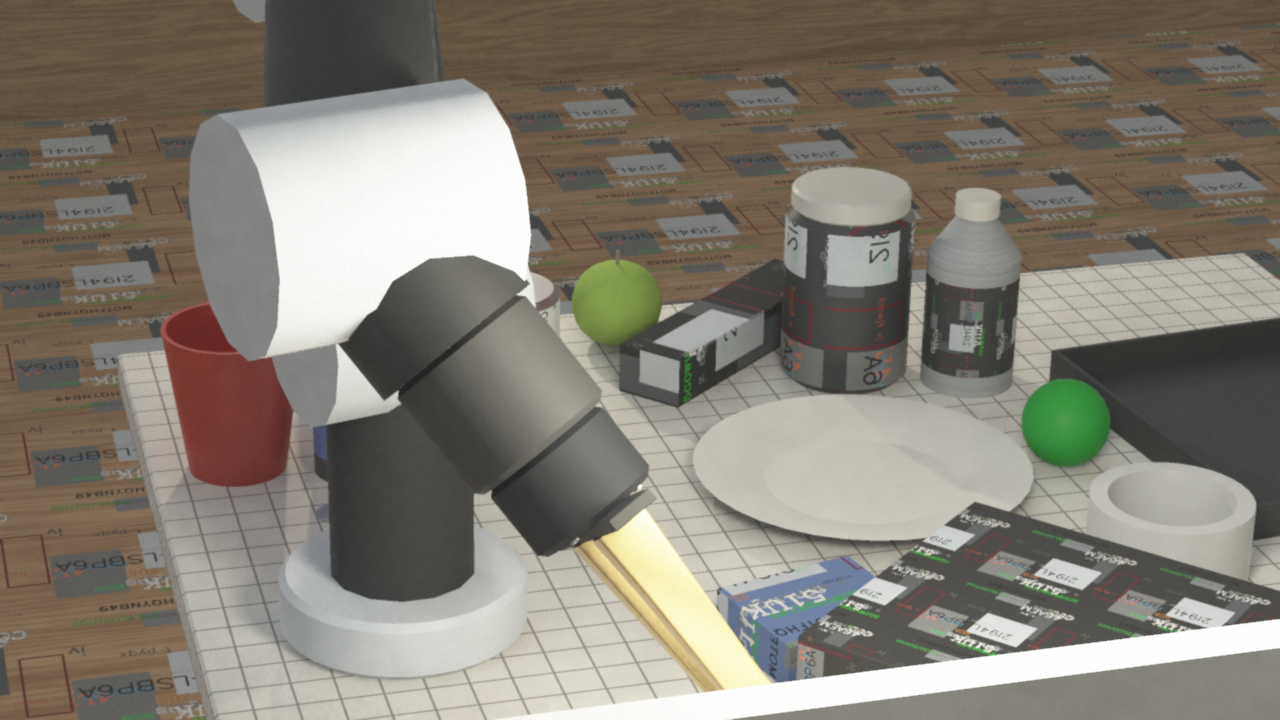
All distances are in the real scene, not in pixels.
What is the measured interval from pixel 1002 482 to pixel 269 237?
2.343 feet

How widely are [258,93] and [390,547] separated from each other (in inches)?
145.92

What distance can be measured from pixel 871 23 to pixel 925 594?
13.428 feet

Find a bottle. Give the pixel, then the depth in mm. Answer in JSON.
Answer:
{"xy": [971, 301], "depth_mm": 1870}

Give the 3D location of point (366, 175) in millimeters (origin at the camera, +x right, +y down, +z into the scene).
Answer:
(-115, -78, 1174)

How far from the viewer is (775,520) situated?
1689 millimetres

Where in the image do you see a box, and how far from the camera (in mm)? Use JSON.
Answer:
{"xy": [706, 340], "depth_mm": 1892}

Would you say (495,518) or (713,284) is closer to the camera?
(495,518)

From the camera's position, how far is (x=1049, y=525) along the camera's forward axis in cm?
153.5

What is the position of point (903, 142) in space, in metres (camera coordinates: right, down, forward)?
(0.473, -0.390, 5.005)

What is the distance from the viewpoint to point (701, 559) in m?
1.673

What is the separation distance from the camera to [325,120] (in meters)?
1.185

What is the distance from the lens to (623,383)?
1894 millimetres

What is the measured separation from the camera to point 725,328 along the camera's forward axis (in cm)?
191.2

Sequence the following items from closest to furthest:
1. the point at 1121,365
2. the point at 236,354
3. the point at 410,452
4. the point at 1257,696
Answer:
the point at 1257,696
the point at 410,452
the point at 236,354
the point at 1121,365

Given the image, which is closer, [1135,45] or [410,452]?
[410,452]

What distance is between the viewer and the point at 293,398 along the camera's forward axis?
1521mm

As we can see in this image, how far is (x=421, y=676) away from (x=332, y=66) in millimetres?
413

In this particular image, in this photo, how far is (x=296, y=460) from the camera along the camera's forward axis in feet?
5.874
